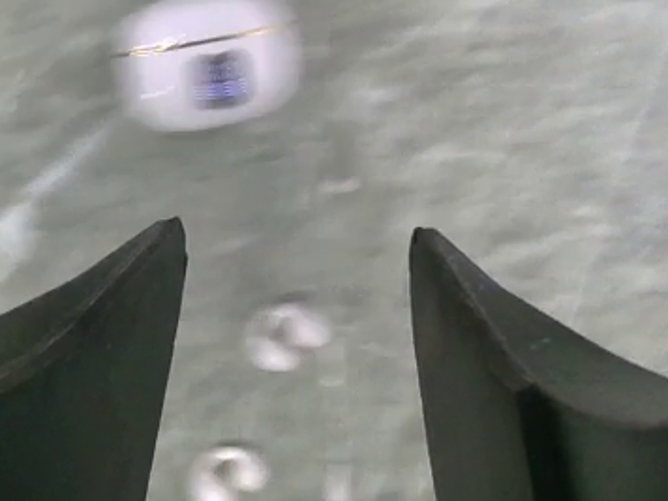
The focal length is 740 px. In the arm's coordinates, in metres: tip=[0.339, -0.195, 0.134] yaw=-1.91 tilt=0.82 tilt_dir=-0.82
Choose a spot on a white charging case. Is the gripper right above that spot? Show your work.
White charging case: pixel (205, 60)
Spot straight below the gripper: (158, 146)
Offset right in the image ≈ 0.010 m
Offset up in the image ≈ 0.031 m
Image right, in the arm's axes = (cos(yaw), sin(yaw)) = (cos(-1.91), sin(-1.91)) = (-0.333, -0.943)
Image up, in the arm's axes = (-sin(yaw), cos(yaw)) = (0.943, -0.333)
Move = offset right × image right + offset up × image up = 0.010 × (-0.333, -0.943) + 0.031 × (0.943, -0.333) = (0.026, -0.020) m
New position = tip + move = (0.339, -0.195) + (0.026, -0.020) = (0.365, -0.215) m
Distance to move = √(0.026² + (-0.020)²) = 0.033 m
Lined up (within 0.02 m)? 0.033 ≥ 0.02, so no
